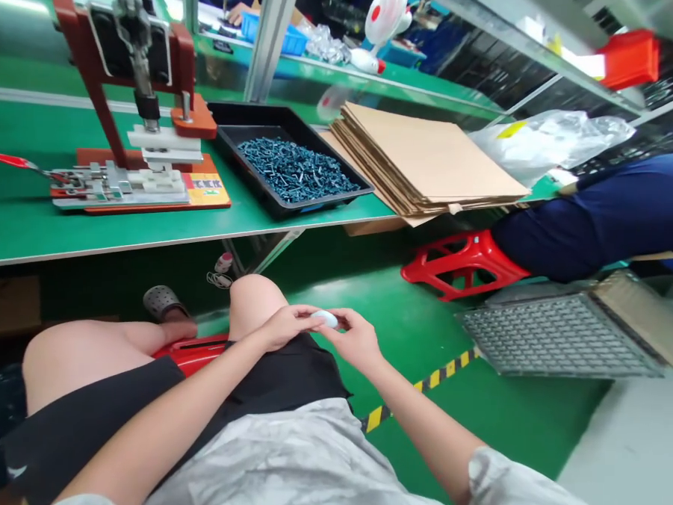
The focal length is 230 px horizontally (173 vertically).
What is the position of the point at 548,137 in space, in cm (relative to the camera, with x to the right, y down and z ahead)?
(71.9, -53.7, 100.5)

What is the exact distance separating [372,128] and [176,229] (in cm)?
62.0

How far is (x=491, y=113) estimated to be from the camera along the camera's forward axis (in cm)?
189.5

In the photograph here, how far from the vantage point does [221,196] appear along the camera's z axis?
368mm

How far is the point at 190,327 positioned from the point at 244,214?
68.9cm

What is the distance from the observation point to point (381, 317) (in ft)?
4.735

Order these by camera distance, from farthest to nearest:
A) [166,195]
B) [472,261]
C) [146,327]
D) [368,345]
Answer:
[472,261], [146,327], [368,345], [166,195]

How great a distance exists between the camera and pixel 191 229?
33.7 cm

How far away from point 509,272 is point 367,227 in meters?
0.768

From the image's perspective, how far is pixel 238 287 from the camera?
52.9 cm

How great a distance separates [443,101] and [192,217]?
1.826 meters

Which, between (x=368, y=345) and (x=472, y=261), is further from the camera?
(x=472, y=261)

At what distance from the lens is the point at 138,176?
278mm

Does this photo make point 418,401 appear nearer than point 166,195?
No

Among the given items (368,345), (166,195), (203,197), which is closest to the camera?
(166,195)

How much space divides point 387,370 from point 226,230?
0.388 meters

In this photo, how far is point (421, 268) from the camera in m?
1.604

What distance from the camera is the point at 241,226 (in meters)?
0.382

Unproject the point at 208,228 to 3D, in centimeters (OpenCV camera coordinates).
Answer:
(-21.2, -5.2, 35.1)

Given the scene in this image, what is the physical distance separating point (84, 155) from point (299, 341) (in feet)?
1.888

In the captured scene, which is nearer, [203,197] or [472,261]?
[203,197]

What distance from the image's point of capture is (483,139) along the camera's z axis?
1.054 m

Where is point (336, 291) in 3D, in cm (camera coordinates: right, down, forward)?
(-1.5, 30.8, 143.1)
